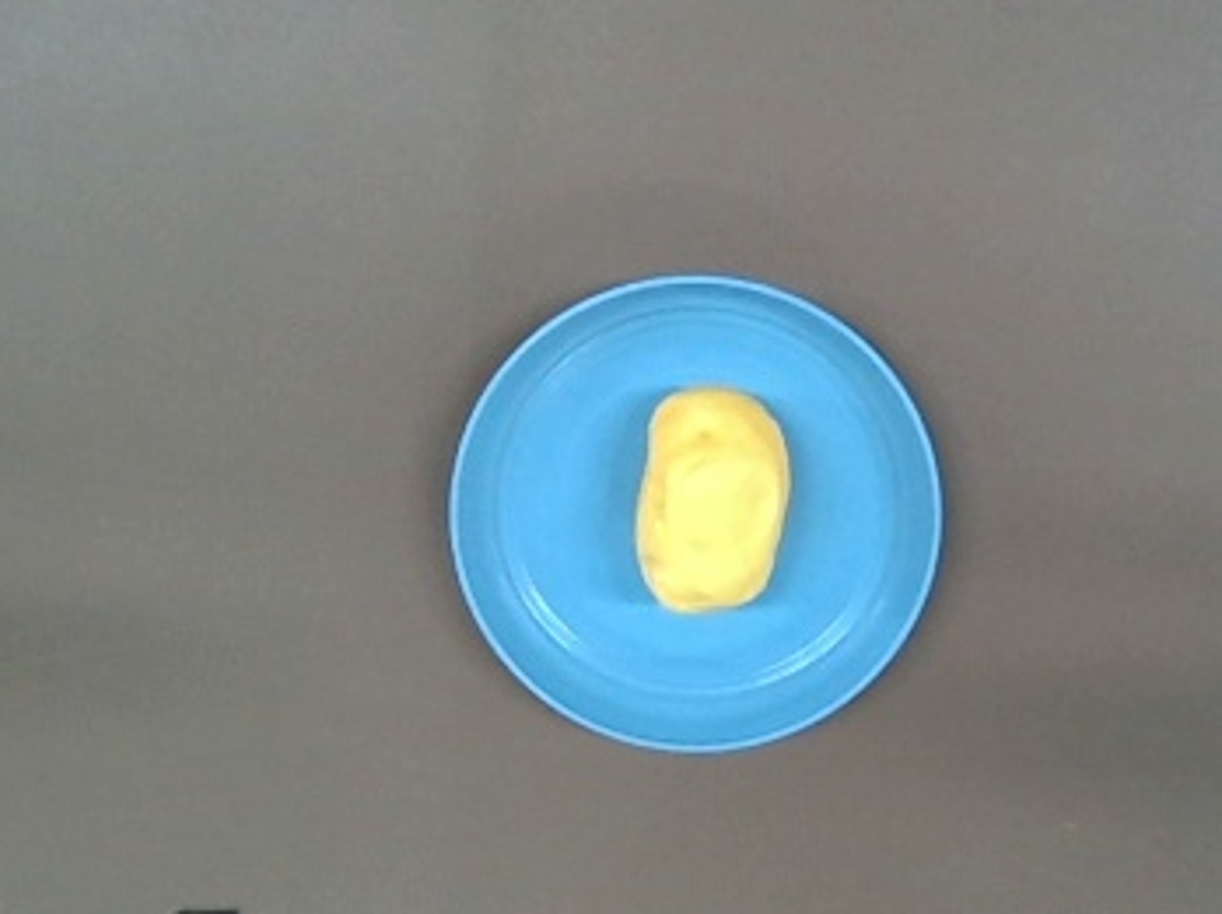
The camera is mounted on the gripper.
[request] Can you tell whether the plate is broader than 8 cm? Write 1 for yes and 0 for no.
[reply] 1
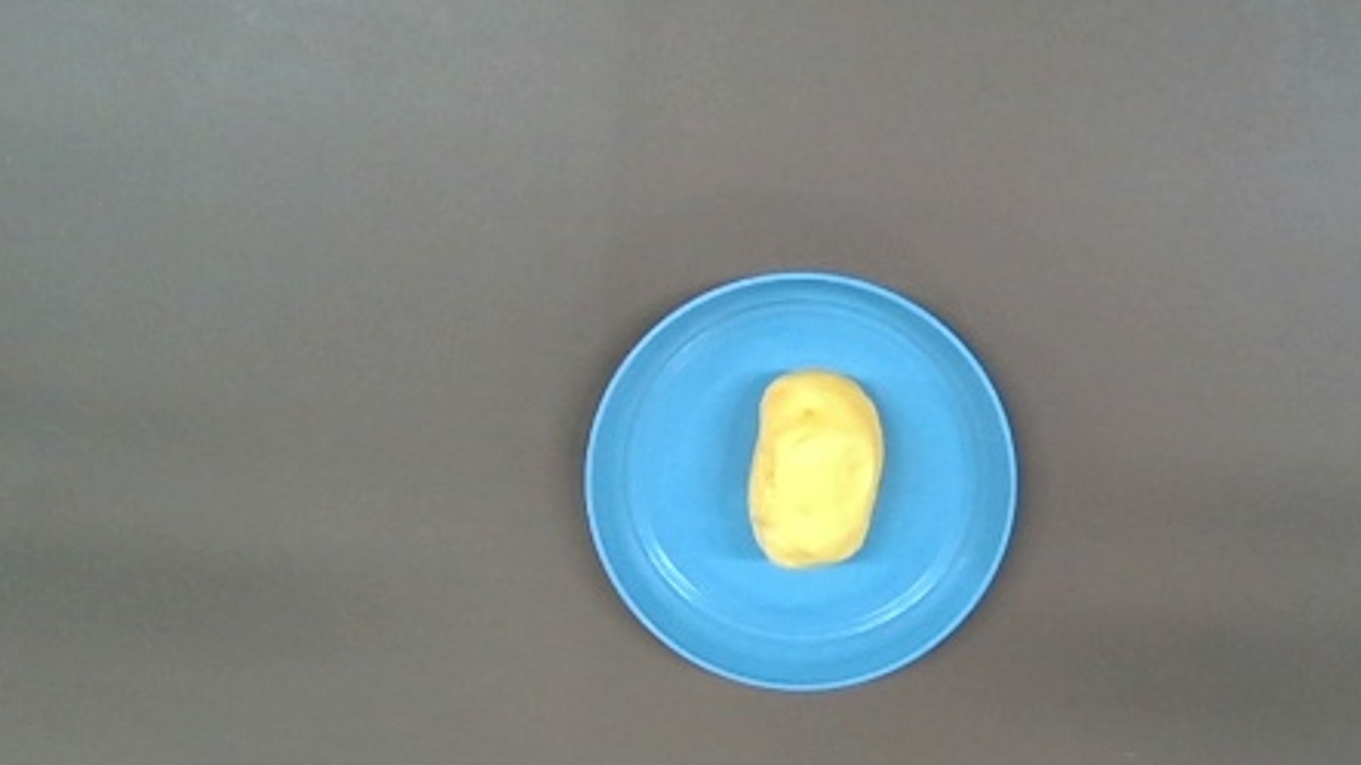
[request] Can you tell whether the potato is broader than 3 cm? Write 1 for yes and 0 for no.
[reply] 1
